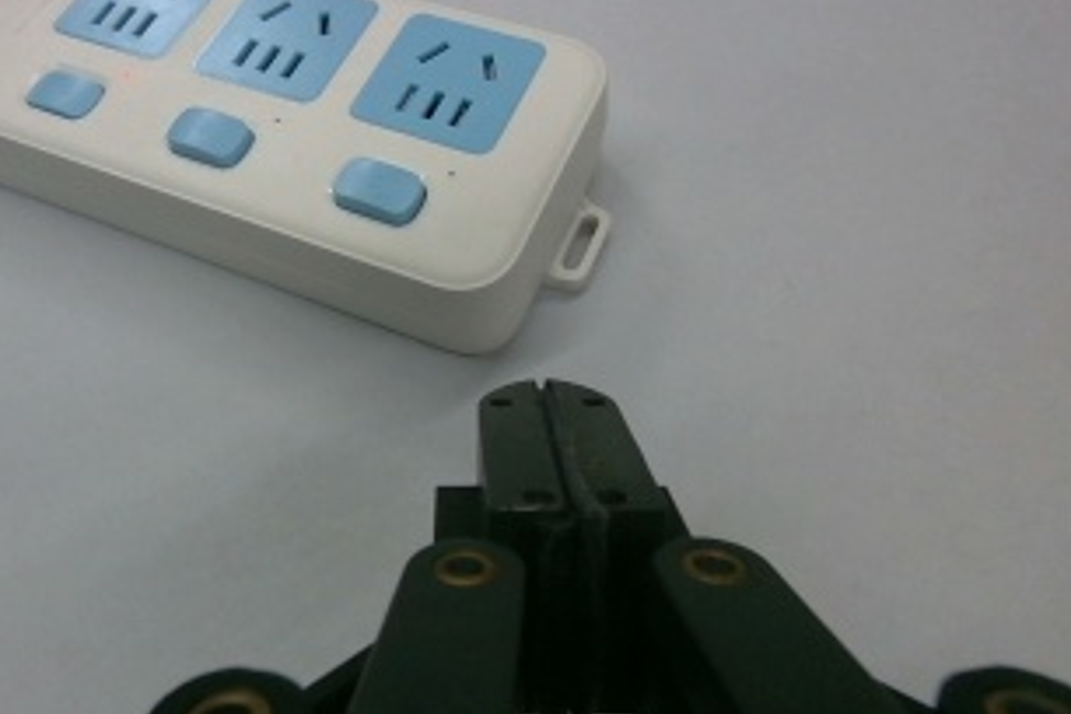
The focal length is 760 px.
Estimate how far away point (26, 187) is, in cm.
19.4
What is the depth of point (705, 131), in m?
0.19
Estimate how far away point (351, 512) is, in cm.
15.9
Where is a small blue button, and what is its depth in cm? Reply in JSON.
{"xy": [379, 190], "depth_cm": 15.2}
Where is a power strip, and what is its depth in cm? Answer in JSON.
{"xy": [337, 134], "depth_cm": 16.2}
